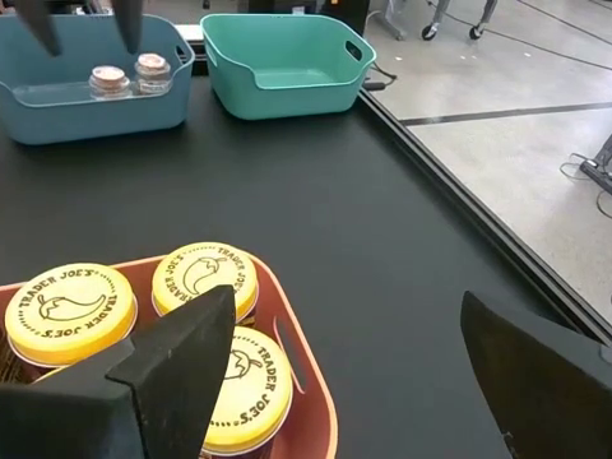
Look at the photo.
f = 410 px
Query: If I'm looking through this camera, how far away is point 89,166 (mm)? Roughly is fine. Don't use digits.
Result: Four hundred nine millimetres
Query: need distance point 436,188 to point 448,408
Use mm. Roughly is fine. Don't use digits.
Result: Two hundred fifty-four millimetres
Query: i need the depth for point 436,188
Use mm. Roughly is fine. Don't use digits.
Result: Four hundred sixty-five millimetres
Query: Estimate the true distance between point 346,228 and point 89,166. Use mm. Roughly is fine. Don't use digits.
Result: Two hundred fifty-nine millimetres
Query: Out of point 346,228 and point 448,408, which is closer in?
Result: Point 448,408
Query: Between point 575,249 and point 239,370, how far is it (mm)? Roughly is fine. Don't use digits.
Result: Two thousand thirty-seven millimetres
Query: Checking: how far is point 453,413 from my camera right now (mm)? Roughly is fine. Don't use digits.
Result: Two hundred eighty-one millimetres
